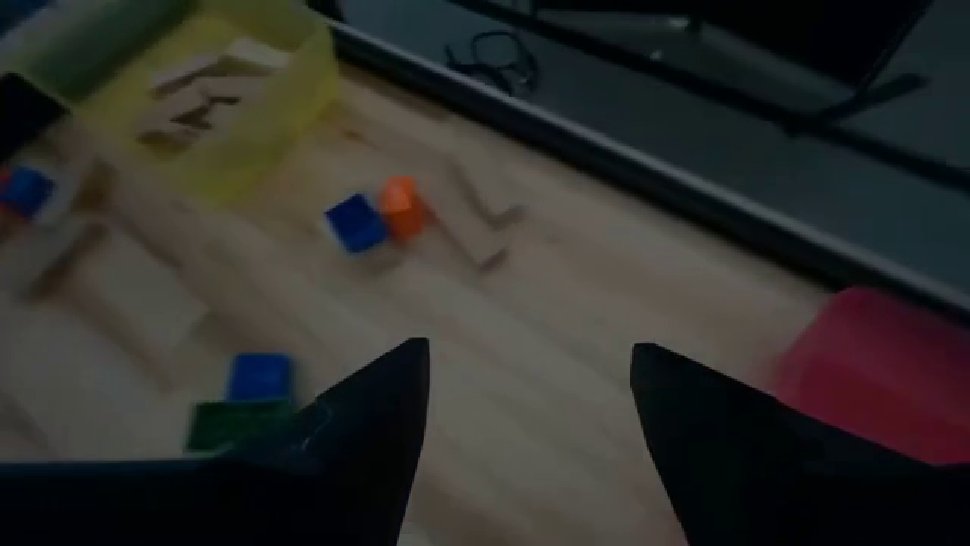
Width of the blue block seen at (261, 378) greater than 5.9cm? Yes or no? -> no
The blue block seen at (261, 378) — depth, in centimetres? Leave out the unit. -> 32.5
